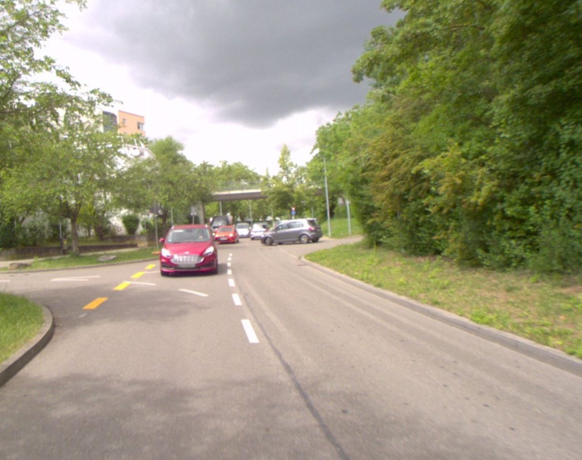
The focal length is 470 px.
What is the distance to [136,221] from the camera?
36.9 meters

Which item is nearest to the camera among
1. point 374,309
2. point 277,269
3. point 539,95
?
point 539,95

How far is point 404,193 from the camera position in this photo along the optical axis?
12524mm

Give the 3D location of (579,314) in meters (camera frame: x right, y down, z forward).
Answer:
(3.43, 1.06, 6.90)

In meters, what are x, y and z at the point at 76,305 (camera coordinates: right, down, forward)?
(-4.91, 1.72, 9.83)

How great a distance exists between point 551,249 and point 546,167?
134 cm

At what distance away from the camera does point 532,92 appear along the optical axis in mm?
8615

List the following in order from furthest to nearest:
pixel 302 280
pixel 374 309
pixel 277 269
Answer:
pixel 277 269 → pixel 302 280 → pixel 374 309

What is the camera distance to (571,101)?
926 cm

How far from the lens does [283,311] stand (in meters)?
8.86

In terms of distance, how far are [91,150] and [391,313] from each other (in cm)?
1622

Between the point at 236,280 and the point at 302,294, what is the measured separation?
333 centimetres

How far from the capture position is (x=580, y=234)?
8470mm

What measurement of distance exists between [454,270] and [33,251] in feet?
78.0

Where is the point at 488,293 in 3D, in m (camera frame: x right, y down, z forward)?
(3.07, 1.07, 8.79)

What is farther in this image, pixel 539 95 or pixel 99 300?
pixel 99 300

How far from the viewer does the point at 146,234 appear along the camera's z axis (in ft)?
114

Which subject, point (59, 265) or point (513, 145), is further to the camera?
point (59, 265)

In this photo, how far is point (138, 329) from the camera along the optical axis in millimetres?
7398

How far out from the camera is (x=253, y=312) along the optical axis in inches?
348

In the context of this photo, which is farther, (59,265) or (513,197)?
(59,265)

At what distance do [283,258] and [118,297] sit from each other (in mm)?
10419

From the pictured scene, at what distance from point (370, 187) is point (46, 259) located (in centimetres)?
1690
